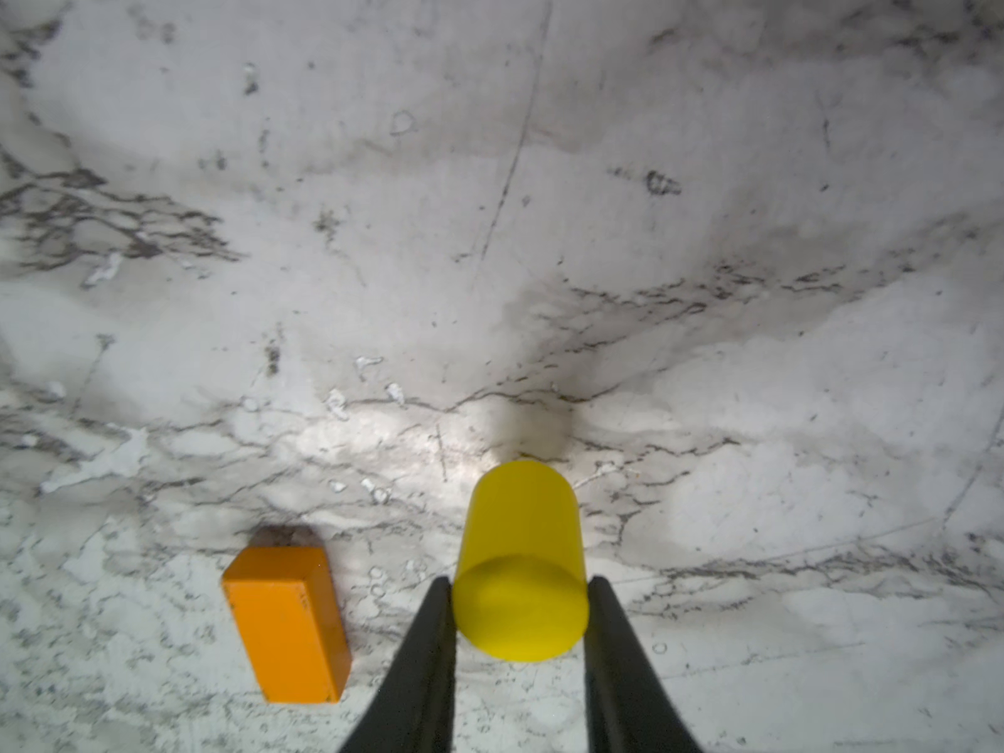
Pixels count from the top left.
Operator: Depth check: which is nearer the camera, the yellow cylinder or the orange block?
Robot: the yellow cylinder
Operator: Estimate the actual length of the orange block.
Robot: ~5.8 centimetres
